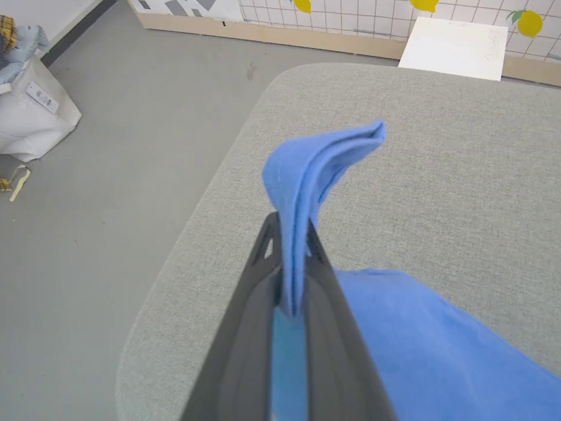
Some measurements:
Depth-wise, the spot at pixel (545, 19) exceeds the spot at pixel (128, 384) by 33 centimetres.
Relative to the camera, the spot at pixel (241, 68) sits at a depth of 101 centimetres.
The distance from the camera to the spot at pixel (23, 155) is 101 centimetres.
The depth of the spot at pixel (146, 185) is 87 centimetres.
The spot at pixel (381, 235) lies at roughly 28 centimetres from the camera.
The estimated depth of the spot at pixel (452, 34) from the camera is 69 centimetres.
